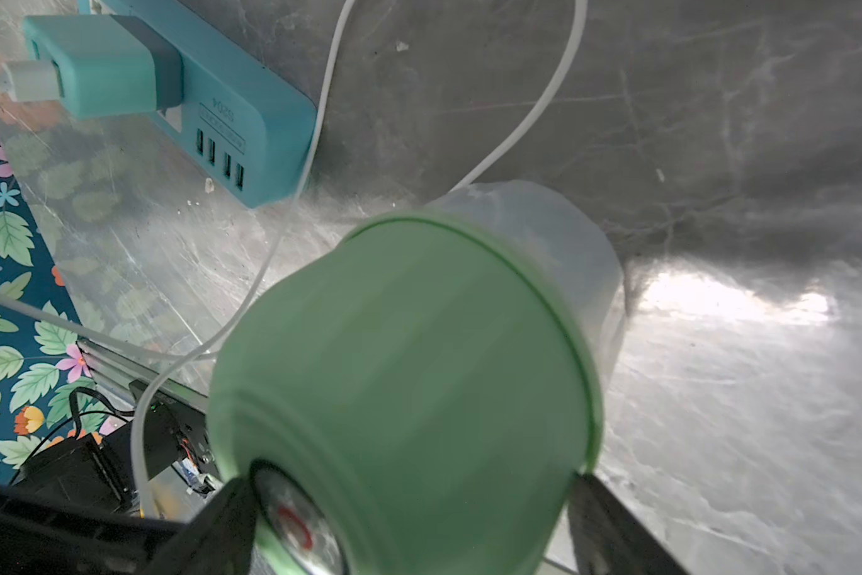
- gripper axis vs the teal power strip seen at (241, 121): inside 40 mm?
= No.
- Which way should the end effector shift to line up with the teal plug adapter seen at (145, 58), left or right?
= left
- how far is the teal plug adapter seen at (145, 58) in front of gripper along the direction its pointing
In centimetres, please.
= 14
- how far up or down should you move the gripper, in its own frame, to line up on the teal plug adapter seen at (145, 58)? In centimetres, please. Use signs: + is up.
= 8
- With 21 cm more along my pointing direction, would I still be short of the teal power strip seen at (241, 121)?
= No.
